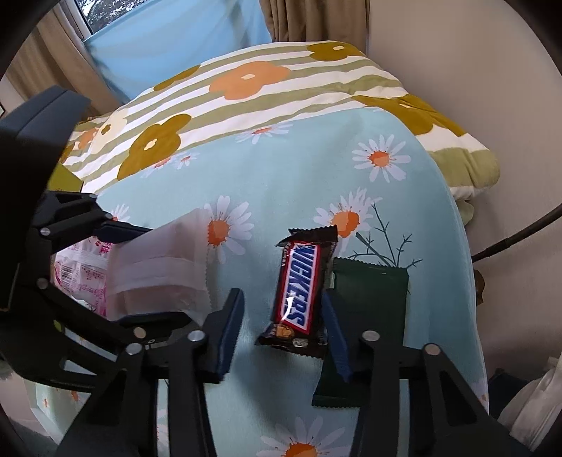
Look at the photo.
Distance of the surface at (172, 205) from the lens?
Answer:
roughly 18.1 cm
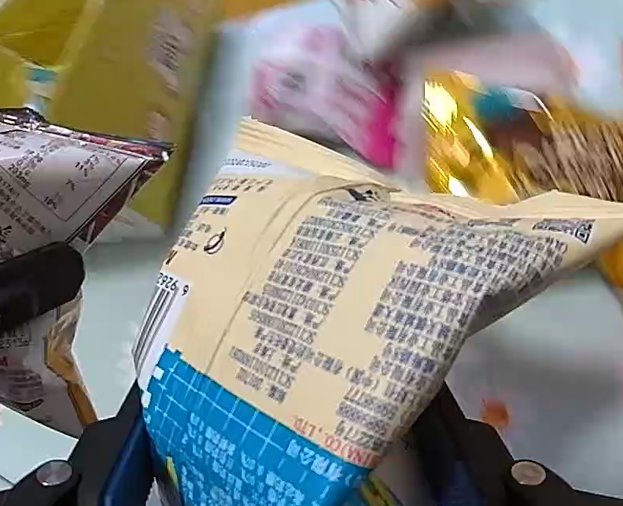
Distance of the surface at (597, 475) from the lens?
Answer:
roughly 14.9 cm
